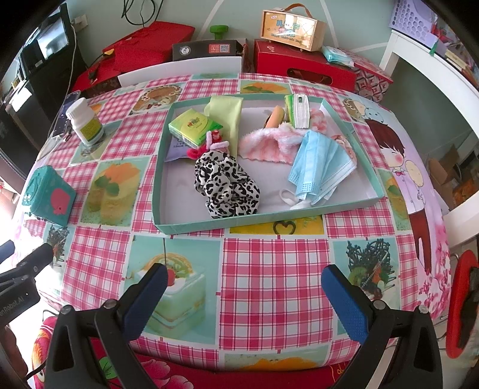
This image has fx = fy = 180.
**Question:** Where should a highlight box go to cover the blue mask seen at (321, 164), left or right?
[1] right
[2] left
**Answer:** 1

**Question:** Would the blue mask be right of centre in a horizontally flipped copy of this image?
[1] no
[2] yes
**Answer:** 1

